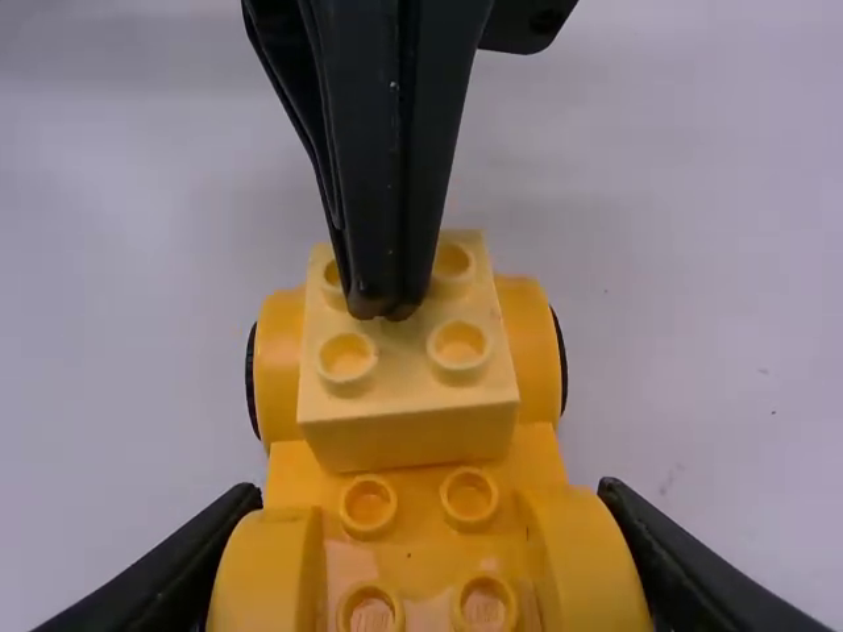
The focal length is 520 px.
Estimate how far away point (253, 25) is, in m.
0.098
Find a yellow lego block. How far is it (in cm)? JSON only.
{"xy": [416, 391], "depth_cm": 7.7}
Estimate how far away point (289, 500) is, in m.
0.085
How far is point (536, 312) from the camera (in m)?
0.099
